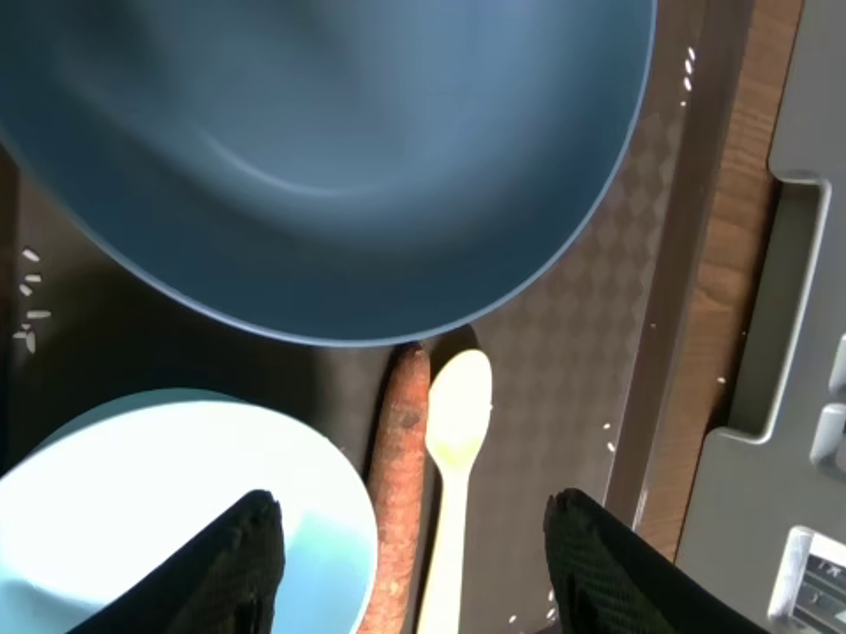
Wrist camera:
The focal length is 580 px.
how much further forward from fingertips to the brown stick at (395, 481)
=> 9.7 cm.
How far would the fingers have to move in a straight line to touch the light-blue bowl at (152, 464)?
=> 12.7 cm.
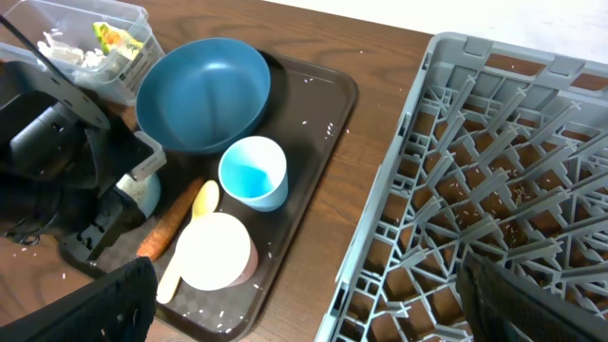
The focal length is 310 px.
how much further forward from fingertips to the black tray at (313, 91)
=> 41.2 cm.
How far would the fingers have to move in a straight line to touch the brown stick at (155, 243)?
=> 34.2 cm.
